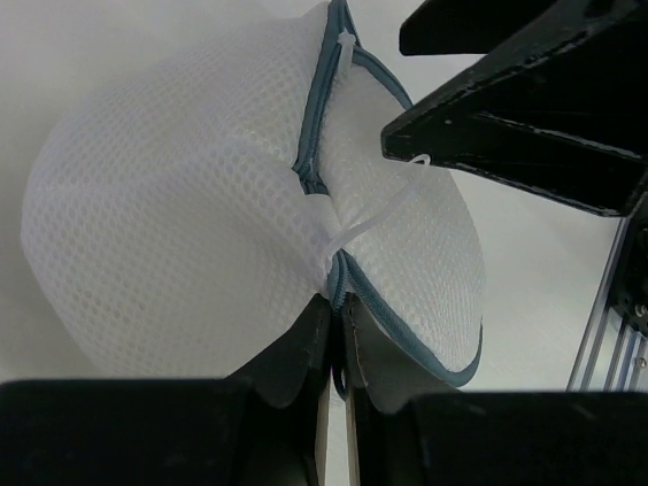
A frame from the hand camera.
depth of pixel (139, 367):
17.8 centimeters
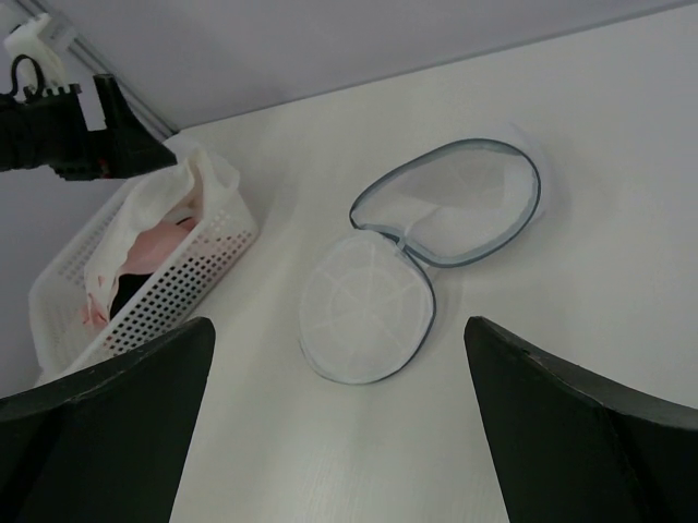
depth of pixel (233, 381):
51.3 centimeters
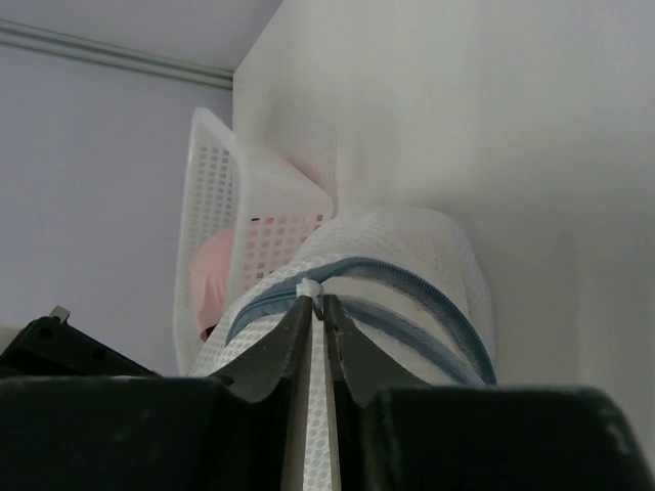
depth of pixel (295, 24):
49.2 centimeters
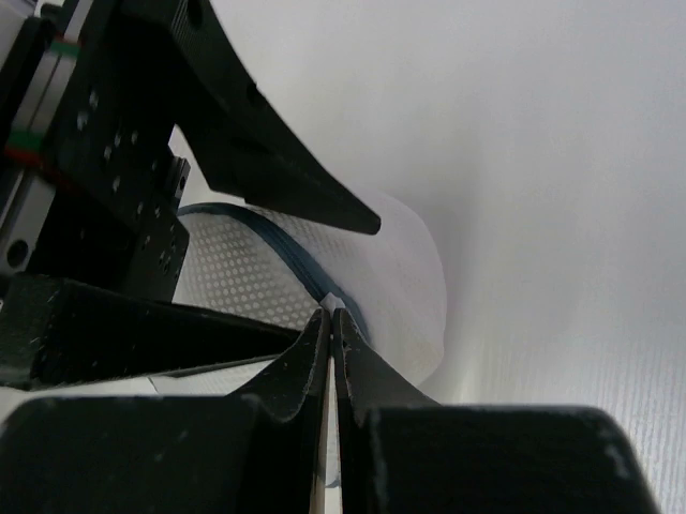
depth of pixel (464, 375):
28.4 centimeters
